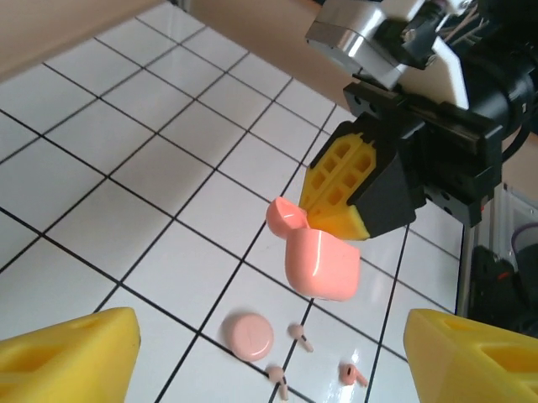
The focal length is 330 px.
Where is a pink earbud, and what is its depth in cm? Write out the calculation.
Location: (296, 331)
Edges: (291, 325), (312, 346)
Span in the image = sqrt((312 - 291)^2 + (346 - 325)^2) = 30 px
Actual span: about 3.3 cm
Distance = focal length * actual span / span in the image = 330 * 3.3 / 30 = 36.3 cm
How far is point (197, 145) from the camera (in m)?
0.489
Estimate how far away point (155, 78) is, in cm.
53.4
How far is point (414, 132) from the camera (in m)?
0.176
